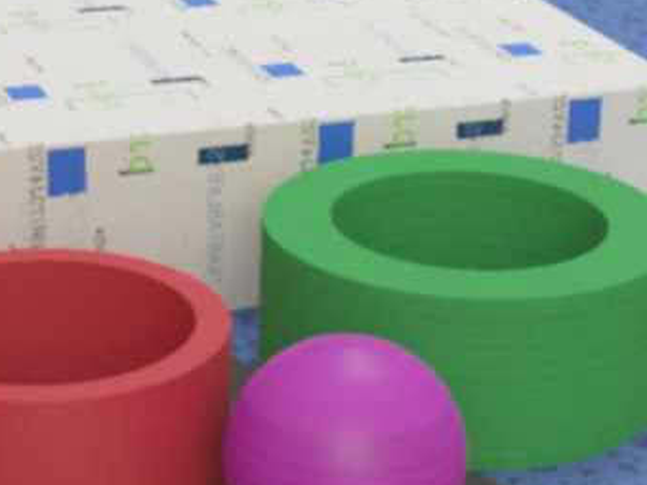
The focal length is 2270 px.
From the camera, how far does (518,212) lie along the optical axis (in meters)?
0.656

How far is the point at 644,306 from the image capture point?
23.26 inches

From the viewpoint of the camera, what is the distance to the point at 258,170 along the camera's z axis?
2.173 feet

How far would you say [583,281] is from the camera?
22.85 inches

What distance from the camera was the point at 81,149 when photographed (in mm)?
639

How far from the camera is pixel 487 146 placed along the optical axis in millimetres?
688

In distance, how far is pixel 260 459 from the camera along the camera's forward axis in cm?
50.7

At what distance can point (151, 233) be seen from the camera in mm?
657
